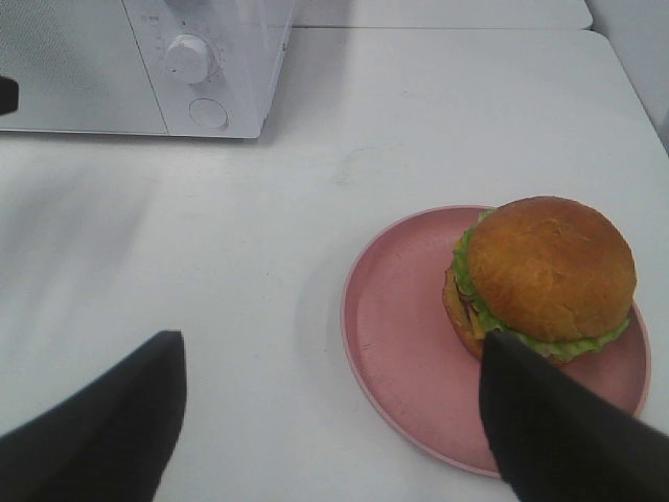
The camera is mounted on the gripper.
Distance between end-effector fingertips and the pink plate at pixel (396, 357)? No need to be exact. Reply in plain English.
Answer: Measured at the fingertips, my distance to the pink plate at pixel (396, 357) is 269 mm.
how far the burger at pixel (549, 274) from gripper fingers
No need to be exact. Reply in plain English.
Answer: The gap between the jaw tips and the burger at pixel (549, 274) is about 232 mm.
